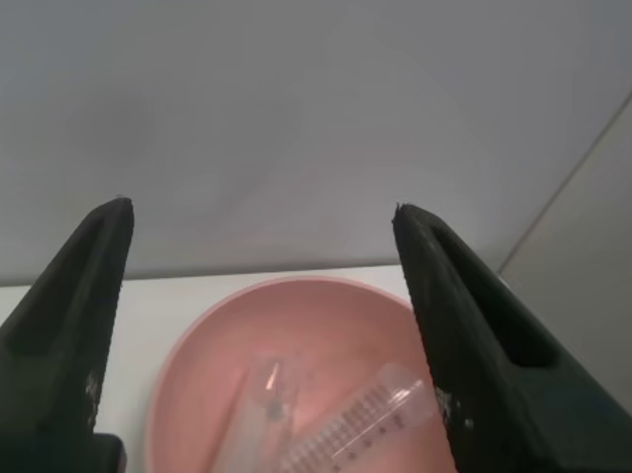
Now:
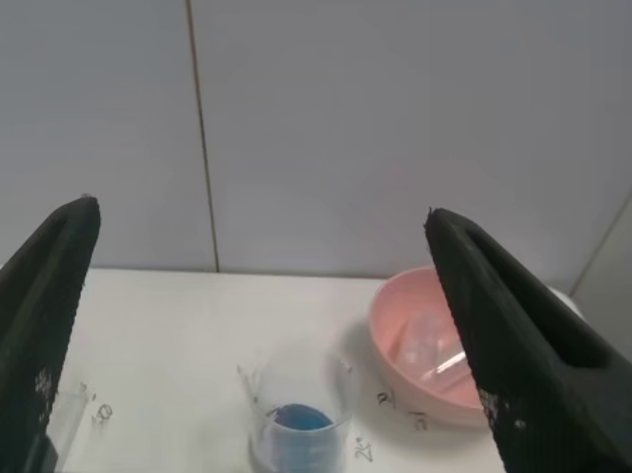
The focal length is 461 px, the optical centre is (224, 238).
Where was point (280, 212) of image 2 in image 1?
[21, 187]
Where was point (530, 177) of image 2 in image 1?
[464, 94]
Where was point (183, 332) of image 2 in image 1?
out of view
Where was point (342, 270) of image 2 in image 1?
[166, 266]
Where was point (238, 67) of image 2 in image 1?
out of view
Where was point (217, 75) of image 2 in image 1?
out of view
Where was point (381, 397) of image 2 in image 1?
out of view
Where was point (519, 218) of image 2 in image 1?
[441, 168]
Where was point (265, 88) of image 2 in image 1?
out of view
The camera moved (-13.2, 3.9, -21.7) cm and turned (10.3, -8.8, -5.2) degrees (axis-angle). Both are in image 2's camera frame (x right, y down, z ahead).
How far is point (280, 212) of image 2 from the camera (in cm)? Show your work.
In image 1: (21, 187)
Lens distortion: small
Without the rotation = (21, 187) rotated by (-10.3, 8.8, 5.2) degrees = (103, 257)
Shift in x = 103 - 280 = -177 px
Pixels from centre = 103 - 224 = -121 px
Depth = (focal length * move right - pixels from centre * move ahead) / shift = (461 * (-13.2) - (-121) * (-21.7)) / (-177) = (-6085.2 - 2625.7) / (-177) = -8710.9 / (-177) = 49.2 cm
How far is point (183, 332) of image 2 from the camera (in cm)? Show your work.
In image 1: out of view, so can't triangulate
Depth by eye ≈ 49.0 cm
